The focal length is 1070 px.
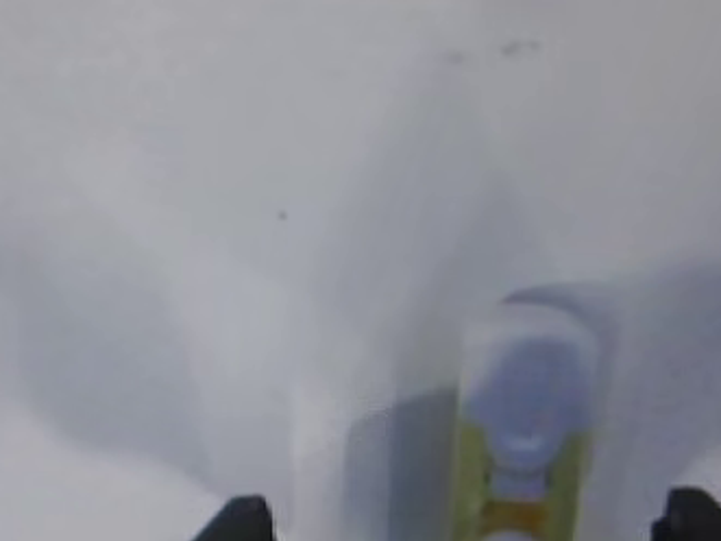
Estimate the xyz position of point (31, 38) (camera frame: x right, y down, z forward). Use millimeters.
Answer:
(-36, -25, 123)

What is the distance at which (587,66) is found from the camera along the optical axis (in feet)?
0.385

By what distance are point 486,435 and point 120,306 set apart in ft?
0.151

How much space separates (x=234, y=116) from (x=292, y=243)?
16mm

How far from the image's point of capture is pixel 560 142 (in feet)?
0.393

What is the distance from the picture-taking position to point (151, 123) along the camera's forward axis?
124mm

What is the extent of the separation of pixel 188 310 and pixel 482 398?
0.037 meters

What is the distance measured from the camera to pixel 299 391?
13.1 centimetres

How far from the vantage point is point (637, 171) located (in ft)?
0.393

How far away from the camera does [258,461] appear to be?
0.438 feet

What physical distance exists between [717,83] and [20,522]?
0.327 ft

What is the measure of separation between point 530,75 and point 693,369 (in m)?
0.040

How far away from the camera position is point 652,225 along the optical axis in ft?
0.397

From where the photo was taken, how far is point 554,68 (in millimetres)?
118

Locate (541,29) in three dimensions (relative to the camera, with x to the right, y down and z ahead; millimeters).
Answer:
(20, -26, 117)

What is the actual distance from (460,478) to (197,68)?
5.5 cm

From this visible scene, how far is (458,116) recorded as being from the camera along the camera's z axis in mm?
120

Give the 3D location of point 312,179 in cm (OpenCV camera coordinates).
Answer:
(-0.5, -1.0, 12.4)
